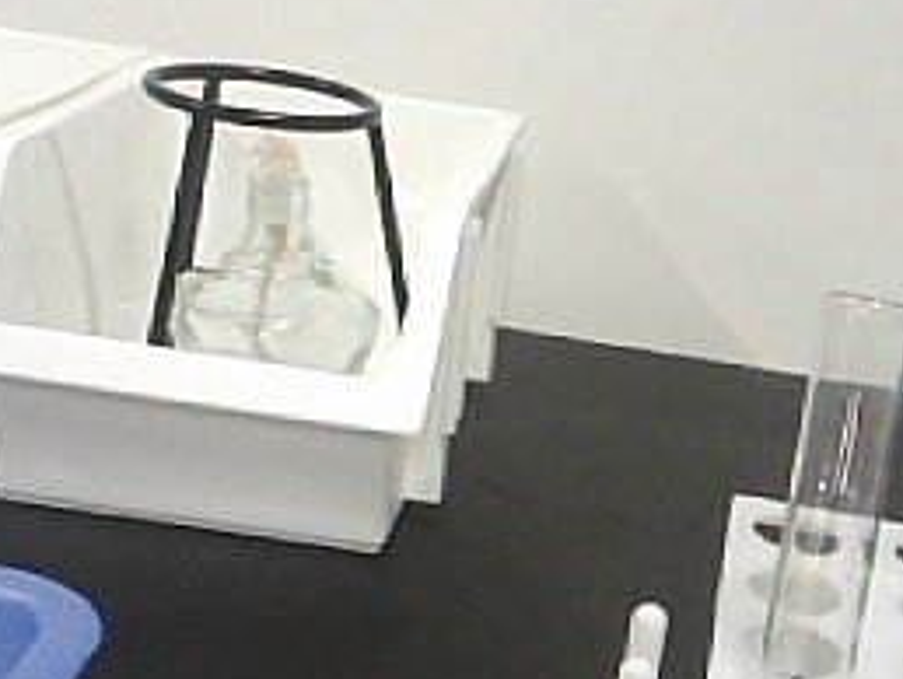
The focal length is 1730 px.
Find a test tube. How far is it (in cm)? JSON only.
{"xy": [841, 456], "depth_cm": 34.4}
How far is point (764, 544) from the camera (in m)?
0.400
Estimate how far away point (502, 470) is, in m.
0.666
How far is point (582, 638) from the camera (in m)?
0.548
